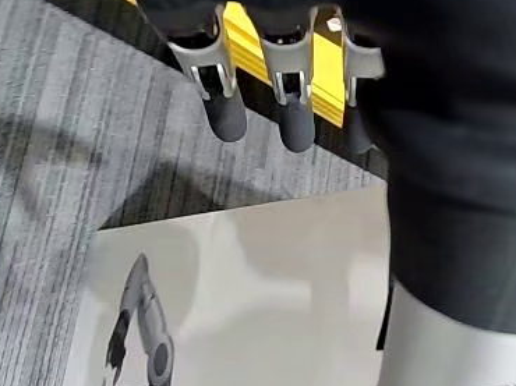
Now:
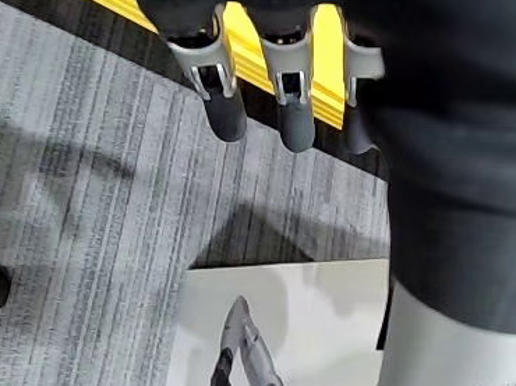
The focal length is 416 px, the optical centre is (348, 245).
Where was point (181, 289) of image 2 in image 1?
[89, 251]
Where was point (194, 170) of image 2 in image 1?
[107, 122]
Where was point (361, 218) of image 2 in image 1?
[299, 186]
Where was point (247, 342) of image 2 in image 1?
[144, 301]
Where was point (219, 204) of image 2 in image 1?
[137, 161]
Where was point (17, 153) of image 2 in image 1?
out of view
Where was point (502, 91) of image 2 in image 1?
on the gripper
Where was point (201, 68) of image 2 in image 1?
on the gripper
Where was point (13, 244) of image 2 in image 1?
out of view
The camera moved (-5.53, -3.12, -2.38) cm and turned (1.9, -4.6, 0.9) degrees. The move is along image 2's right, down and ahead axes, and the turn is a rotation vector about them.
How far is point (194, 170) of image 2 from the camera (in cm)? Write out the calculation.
In image 1: (107, 122)
Lens distortion: small
Corrected for the turn = (107, 122) rotated by (-1.9, 4.6, -0.9) degrees = (150, 145)
Parallax in x = 150 - 194 = -44 px
Pixels from centre = 150 - 348 = -198 px
Depth = (focal length · move right - pixels from centre · move ahead) / parallax = (416 · (-5.53) - (-198) · (-2.38)) / (-44) = (-2300.48 - 471.24) / (-44) = -2771.72 / (-44) = 63.0 cm
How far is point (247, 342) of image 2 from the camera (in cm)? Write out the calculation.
In image 1: (144, 301)
Lens distortion: small
Corrected for the turn = (144, 301) rotated by (-1.9, 4.6, -0.9) degrees = (184, 316)
Parallax in x = 184 - 247 = -63 px
Pixels from centre = 184 - 348 = -164 px
Depth = (focal length · move right - pixels from centre · move ahead) / parallax = (416 · (-5.53) - (-164) · (-2.38)) / (-63) = (-2300.48 - 390.32) / (-63) = -2690.8 / (-63) = 42.7 cm
